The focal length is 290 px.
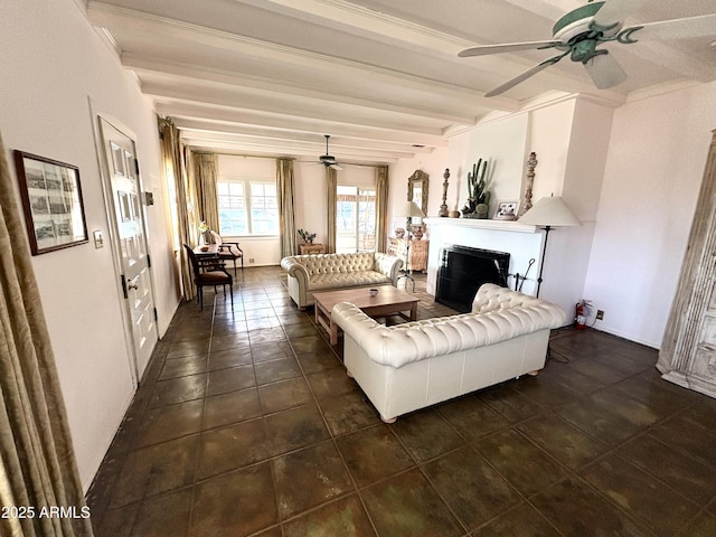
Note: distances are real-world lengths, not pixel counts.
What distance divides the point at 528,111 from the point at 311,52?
9.27 ft

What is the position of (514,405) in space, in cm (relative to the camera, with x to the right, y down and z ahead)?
(131, 115, 245)

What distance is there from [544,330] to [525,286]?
1.27 meters

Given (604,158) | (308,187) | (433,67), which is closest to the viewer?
(433,67)

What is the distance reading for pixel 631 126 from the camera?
3.46 meters

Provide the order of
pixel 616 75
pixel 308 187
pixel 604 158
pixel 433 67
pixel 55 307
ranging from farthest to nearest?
pixel 308 187, pixel 604 158, pixel 433 67, pixel 616 75, pixel 55 307

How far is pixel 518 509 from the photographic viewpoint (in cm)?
159

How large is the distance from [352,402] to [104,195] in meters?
2.52

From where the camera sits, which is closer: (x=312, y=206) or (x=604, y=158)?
(x=604, y=158)

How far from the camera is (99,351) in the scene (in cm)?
194

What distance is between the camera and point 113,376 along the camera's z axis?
213cm

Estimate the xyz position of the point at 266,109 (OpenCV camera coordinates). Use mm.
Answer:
(-1187, -2075, 3787)

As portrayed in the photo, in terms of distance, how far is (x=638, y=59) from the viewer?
2678mm

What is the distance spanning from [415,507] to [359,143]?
5.98m

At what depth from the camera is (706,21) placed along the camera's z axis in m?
1.29

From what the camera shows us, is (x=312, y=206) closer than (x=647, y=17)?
No

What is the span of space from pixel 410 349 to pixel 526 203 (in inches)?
115

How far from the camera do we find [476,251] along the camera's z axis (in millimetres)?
4461

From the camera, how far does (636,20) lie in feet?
6.93

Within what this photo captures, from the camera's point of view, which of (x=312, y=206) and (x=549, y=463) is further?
(x=312, y=206)

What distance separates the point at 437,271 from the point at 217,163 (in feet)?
19.4

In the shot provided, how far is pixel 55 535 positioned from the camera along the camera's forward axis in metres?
1.03

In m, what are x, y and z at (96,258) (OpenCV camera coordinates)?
(-1.80, -0.07, 2.00)
